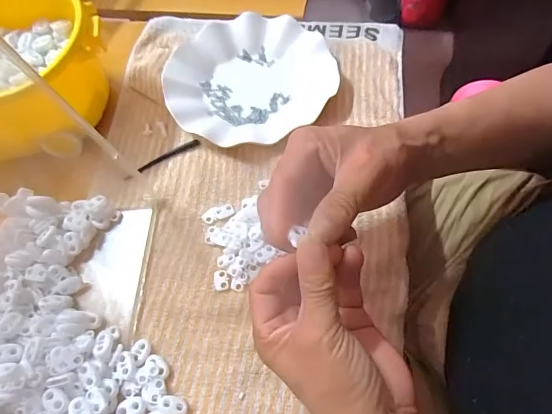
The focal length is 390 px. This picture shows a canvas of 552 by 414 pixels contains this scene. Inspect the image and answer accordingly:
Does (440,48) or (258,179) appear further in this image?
(440,48)

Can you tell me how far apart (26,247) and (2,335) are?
81 millimetres

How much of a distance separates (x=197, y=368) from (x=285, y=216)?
0.513 ft

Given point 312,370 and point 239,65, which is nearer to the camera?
point 312,370

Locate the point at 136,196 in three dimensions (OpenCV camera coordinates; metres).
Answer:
(-0.140, -0.010, 0.383)

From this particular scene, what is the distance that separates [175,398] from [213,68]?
35.7cm

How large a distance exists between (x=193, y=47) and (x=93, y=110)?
14.1 cm

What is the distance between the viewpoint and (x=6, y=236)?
0.34 metres

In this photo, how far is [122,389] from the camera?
0.971 ft

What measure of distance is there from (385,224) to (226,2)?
1.277 feet

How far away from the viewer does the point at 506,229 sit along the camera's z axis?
0.41 meters

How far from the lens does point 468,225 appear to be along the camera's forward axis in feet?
1.37

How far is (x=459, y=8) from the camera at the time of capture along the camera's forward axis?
1.18 meters

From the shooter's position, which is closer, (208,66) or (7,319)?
(7,319)

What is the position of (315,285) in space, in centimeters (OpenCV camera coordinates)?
(2.3, 4.7, 23.2)

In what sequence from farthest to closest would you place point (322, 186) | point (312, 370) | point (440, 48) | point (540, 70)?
point (440, 48) → point (540, 70) → point (322, 186) → point (312, 370)

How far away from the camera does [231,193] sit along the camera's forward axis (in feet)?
1.27

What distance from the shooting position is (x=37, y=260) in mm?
339

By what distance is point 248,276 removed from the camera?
34.2 centimetres

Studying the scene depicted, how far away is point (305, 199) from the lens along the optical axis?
0.26 meters

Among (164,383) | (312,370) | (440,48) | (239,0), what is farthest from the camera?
(440,48)

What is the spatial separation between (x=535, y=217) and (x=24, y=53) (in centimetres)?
55.3

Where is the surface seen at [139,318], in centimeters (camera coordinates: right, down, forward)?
(-12.1, 9.9, 33.4)
